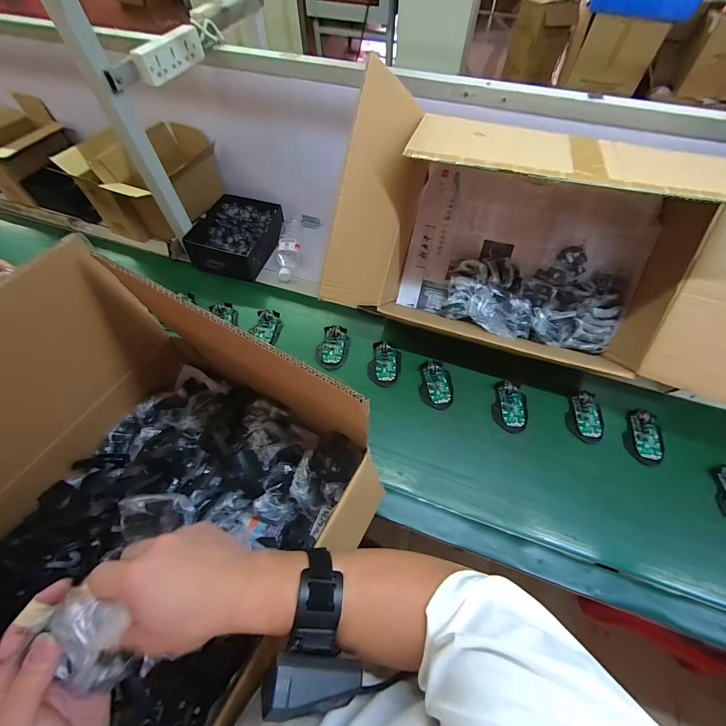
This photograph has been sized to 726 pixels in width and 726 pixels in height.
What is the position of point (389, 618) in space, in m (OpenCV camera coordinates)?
(0.021, 0.209, 0.266)

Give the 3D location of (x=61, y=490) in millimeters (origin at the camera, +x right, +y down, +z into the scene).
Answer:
(-409, 173, 443)

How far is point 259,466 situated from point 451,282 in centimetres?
57.0

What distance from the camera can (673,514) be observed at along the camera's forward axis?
61.1 centimetres

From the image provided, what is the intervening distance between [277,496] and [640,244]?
2.848ft

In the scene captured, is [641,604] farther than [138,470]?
Yes

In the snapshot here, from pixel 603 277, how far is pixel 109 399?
0.95m

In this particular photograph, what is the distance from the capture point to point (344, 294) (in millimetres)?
582

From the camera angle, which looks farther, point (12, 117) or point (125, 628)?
point (12, 117)

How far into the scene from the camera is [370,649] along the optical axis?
26.3 centimetres

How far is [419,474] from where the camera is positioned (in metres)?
0.64

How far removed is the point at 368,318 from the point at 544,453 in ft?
1.62

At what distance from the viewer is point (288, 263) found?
2.848 ft

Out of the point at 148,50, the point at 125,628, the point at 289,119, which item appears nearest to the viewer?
the point at 125,628

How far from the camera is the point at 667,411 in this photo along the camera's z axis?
2.239 feet

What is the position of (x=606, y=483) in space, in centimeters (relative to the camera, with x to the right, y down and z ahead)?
(47.8, 23.7, 63.9)

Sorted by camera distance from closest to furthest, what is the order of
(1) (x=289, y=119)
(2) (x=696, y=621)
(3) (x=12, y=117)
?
(2) (x=696, y=621) → (1) (x=289, y=119) → (3) (x=12, y=117)

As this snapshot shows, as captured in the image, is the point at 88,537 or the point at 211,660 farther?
the point at 88,537

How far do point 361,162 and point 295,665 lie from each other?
22.90 inches

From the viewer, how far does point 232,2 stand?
29.65 inches

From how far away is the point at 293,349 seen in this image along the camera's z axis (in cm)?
77.4

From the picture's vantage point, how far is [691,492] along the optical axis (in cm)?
62.0

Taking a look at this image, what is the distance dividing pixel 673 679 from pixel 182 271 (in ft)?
6.40
